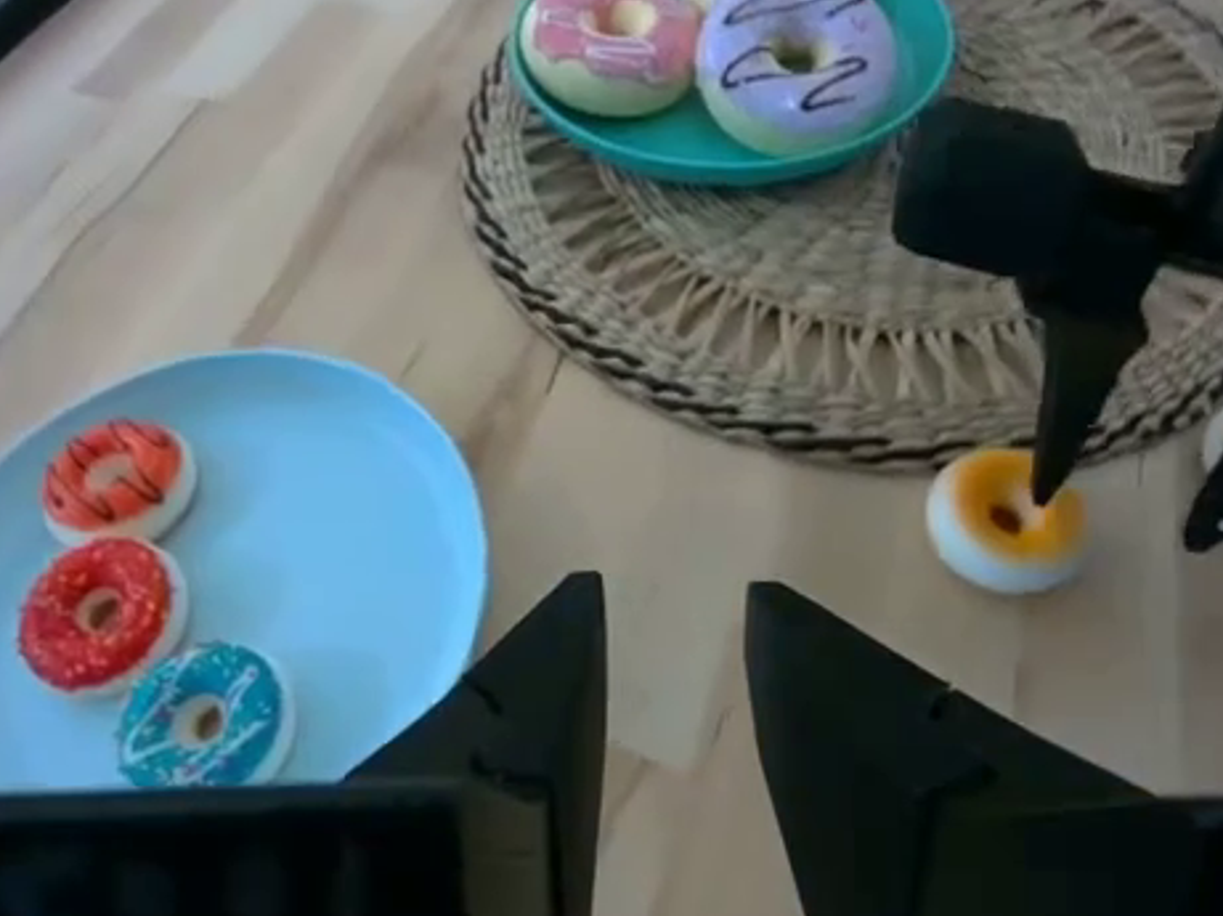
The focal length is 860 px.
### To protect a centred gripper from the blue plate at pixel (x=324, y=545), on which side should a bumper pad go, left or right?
left

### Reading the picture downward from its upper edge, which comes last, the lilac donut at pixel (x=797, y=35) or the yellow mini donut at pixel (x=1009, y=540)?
the yellow mini donut

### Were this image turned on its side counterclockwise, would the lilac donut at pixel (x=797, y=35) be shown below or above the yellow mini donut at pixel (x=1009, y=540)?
below

